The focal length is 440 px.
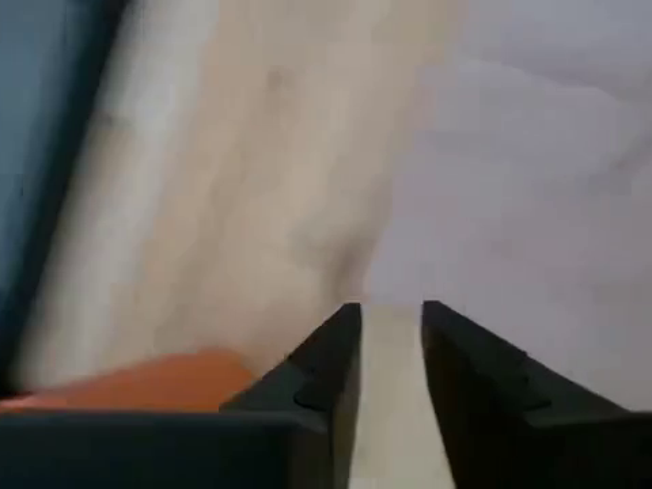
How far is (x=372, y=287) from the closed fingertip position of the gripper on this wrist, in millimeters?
106

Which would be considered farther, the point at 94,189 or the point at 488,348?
the point at 94,189

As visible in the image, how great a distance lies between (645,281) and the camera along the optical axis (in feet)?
0.55

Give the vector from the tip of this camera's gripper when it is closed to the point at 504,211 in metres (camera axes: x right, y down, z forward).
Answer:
(0.061, -0.035, 0.078)

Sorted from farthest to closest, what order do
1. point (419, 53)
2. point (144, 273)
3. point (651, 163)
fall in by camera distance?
point (144, 273) → point (419, 53) → point (651, 163)

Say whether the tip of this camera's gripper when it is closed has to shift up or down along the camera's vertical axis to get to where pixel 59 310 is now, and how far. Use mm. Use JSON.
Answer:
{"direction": "down", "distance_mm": 25}

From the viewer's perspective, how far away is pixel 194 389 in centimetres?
20.4

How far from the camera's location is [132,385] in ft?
0.62

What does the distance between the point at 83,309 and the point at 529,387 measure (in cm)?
30.6

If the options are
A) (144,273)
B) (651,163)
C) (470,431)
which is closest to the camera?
(470,431)

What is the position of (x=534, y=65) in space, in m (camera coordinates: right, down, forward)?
(0.087, -0.074, 0.178)

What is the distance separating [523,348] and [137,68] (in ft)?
0.85

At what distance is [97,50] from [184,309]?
0.15 m

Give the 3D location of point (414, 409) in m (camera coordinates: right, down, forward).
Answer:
(0.043, 0.080, 0.210)

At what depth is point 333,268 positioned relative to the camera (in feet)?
0.73

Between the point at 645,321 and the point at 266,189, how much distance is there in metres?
0.18

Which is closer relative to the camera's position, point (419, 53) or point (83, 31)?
point (419, 53)

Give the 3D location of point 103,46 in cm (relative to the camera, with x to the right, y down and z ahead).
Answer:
(-12.5, -11.2, 25.7)

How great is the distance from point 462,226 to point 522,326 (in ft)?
0.17

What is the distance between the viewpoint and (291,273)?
0.764 feet

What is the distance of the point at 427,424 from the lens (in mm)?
208

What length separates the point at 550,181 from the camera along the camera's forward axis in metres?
0.18

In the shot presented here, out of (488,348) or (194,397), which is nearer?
(488,348)

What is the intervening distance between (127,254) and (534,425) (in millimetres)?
272

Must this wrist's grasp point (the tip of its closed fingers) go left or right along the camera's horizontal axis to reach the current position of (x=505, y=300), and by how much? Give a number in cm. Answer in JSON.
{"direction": "right", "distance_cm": 6.3}

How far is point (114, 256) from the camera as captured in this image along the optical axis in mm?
285

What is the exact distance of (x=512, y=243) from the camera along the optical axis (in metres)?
0.19
